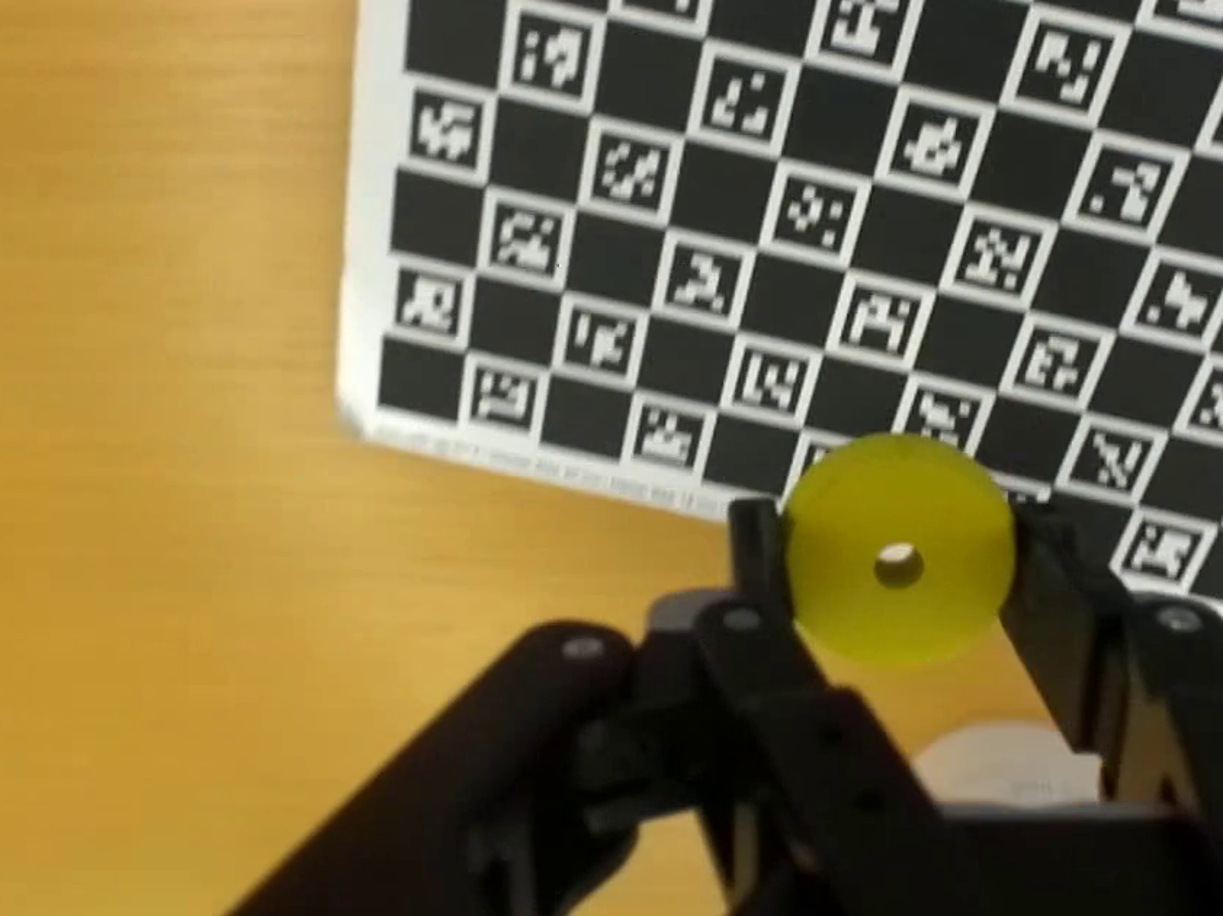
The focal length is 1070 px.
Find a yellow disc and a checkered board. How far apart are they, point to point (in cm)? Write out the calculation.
Yellow disc: at (896, 510), depth ≈ 16.4 cm
Checkered board: at (1110, 187), depth ≈ 21.9 cm
Gap in the image plane ≈ 8.2 cm
Depth gap = 21.9 − 16.4 = 5.5 cm
Distance = √(gap in the image plane² + depth gap²) = √(8.2² + 5.5²) = 9.9 cm
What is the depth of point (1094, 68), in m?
0.210
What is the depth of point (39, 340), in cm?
26.5
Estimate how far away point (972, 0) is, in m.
0.206
